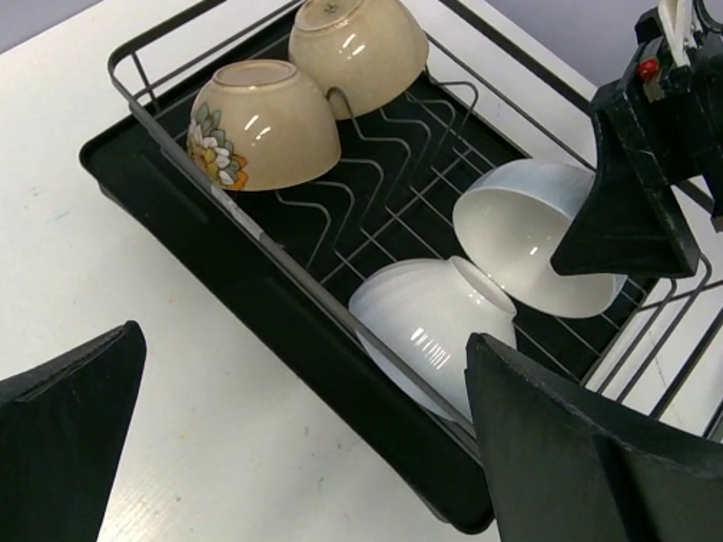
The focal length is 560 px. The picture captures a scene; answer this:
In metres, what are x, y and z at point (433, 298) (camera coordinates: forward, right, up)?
(0.334, 0.042, -0.016)

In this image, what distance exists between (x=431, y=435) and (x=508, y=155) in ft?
0.858

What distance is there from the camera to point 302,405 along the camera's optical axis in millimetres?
434

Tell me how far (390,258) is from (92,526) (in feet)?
1.123

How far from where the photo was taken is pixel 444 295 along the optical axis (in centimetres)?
33.5

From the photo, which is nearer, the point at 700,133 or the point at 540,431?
the point at 540,431

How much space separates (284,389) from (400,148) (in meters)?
0.226

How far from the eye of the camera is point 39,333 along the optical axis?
0.412 meters

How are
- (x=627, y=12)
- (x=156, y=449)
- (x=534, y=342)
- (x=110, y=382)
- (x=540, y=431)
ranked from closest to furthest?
1. (x=540, y=431)
2. (x=110, y=382)
3. (x=156, y=449)
4. (x=534, y=342)
5. (x=627, y=12)

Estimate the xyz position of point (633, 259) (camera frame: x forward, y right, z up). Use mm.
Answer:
(301, 142, 6)

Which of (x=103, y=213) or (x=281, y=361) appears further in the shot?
(x=103, y=213)

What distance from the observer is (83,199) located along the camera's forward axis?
0.462 m

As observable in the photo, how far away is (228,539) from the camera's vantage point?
0.386 metres

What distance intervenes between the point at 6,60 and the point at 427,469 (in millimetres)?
517

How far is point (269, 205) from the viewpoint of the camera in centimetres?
44.8

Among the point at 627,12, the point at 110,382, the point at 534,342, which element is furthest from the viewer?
the point at 627,12

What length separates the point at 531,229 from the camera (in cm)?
36.4

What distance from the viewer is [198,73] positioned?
489 millimetres

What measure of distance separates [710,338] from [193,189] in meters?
0.383

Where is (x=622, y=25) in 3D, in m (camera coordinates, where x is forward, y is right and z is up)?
(0.624, 0.283, 0.267)

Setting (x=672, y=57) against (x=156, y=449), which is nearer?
(x=672, y=57)

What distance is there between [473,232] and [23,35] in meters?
0.461

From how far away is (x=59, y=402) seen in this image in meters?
0.099
